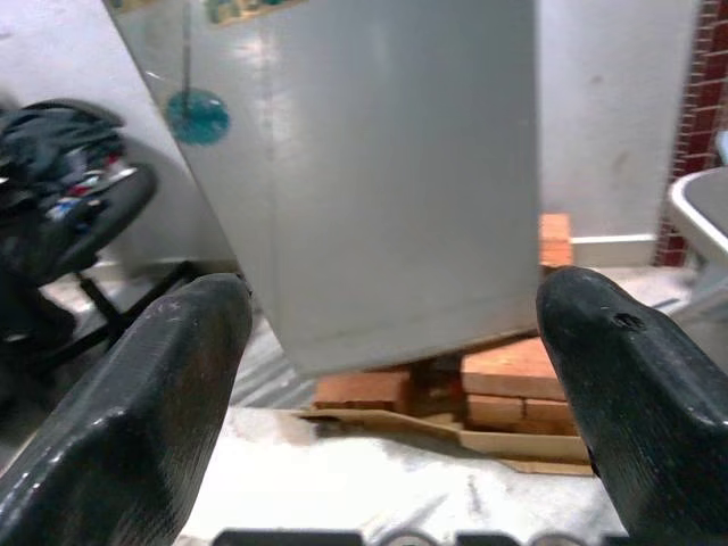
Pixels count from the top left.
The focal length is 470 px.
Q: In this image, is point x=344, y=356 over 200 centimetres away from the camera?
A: No
